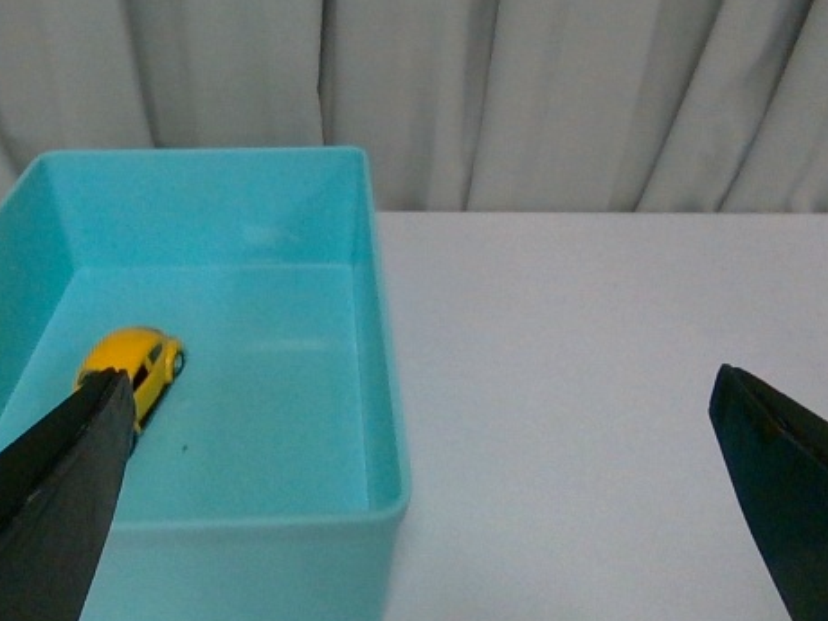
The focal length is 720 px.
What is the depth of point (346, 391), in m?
0.453
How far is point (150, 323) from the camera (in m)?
0.512
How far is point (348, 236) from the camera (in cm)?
57.9
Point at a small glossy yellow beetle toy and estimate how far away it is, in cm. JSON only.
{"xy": [141, 351], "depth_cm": 40.9}
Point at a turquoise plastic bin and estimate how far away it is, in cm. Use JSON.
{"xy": [265, 495], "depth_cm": 38.2}
